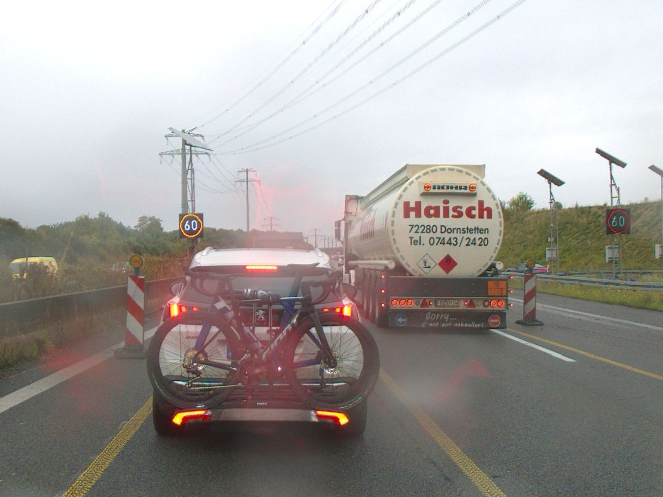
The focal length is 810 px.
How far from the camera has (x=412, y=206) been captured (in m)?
16.3

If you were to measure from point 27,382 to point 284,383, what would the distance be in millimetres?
5005

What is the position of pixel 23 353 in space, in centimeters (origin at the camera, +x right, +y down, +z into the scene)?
(-427, 139, 1108)

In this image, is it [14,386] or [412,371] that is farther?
[412,371]

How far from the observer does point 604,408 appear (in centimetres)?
850

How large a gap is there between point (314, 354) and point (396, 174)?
13021mm

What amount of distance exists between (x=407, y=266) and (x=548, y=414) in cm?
1061

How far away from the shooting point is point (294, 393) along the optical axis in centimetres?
565

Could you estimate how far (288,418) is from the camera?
5.65 metres

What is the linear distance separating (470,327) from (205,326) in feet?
34.9

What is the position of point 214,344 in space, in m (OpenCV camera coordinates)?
(-0.88, 0.69, 6.07)

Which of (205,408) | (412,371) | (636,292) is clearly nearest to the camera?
(205,408)

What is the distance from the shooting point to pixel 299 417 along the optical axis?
5599 mm

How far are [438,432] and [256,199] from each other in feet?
9.15

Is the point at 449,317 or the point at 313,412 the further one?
the point at 449,317

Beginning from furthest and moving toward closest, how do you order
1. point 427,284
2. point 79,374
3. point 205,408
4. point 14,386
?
point 427,284
point 79,374
point 14,386
point 205,408

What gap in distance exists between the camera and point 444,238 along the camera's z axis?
1626 cm

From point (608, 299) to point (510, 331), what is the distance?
49.5ft

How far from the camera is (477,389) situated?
9.75 meters

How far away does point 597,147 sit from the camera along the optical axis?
1495 inches

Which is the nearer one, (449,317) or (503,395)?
(503,395)

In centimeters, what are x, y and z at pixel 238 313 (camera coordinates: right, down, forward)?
(-68, 45, 594)

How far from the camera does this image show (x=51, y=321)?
13.0 meters
